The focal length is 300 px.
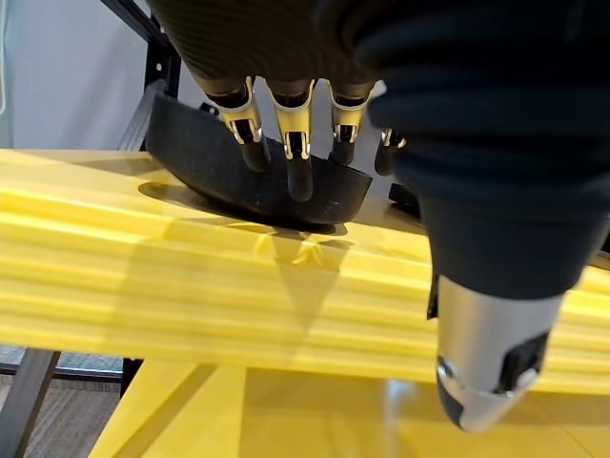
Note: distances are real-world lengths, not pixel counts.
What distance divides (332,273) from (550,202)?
3.59 inches

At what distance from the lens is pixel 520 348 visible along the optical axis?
6.5cm

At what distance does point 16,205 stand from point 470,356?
0.16 metres

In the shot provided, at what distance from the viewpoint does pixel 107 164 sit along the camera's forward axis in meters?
0.24

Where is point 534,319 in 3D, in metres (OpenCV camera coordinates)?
(0.046, 0.015, 0.062)

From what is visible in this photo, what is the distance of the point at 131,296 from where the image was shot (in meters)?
0.12

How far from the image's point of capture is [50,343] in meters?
0.12

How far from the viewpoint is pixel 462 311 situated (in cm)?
6.8

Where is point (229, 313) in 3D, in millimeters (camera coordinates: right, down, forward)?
(-35, 29, 128)

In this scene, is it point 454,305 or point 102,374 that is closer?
point 454,305

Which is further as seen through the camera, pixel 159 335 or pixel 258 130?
pixel 258 130

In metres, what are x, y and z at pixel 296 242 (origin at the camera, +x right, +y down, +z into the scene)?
(-0.007, -0.002, 0.137)

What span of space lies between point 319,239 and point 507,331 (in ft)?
0.44

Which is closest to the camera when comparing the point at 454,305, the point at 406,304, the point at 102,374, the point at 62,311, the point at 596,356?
the point at 454,305

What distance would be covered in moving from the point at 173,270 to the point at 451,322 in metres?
0.10

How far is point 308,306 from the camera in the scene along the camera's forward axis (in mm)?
135

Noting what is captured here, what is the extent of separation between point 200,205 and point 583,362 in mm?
258

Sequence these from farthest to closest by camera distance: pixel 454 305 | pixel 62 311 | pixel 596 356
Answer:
pixel 596 356
pixel 62 311
pixel 454 305

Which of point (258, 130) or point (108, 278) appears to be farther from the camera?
point (258, 130)

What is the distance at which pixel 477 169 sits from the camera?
0.05 m

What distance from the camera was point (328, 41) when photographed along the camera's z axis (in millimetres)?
67

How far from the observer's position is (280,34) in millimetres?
72

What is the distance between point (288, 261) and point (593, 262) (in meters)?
0.28
